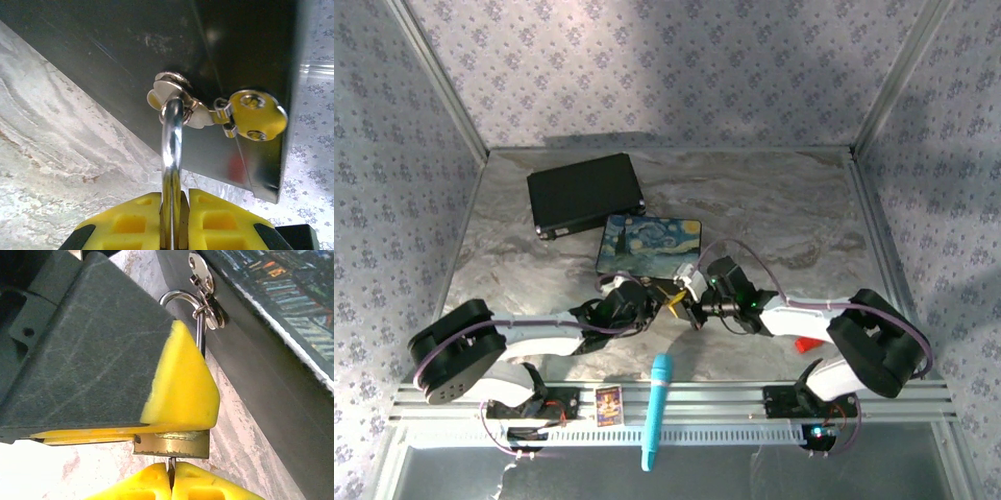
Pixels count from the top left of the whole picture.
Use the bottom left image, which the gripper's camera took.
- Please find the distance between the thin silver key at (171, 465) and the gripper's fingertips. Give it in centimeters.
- The thin silver key at (171, 465) is 0.8cm away.
